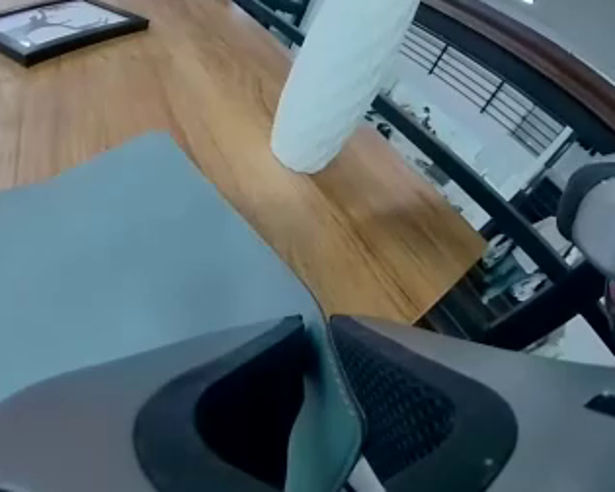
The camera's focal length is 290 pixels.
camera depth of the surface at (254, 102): 311 mm
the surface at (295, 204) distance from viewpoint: 239 mm
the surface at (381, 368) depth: 91 mm
